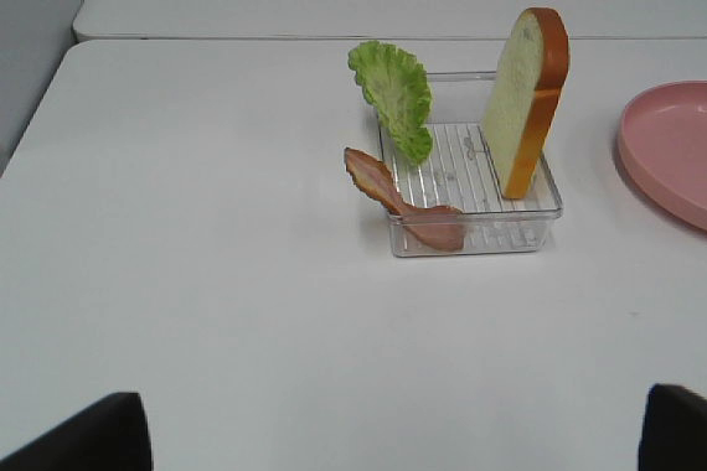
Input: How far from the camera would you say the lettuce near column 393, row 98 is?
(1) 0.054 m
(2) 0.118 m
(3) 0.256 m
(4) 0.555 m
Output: 4
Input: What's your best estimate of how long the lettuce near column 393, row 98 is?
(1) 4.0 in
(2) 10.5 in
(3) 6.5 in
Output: 1
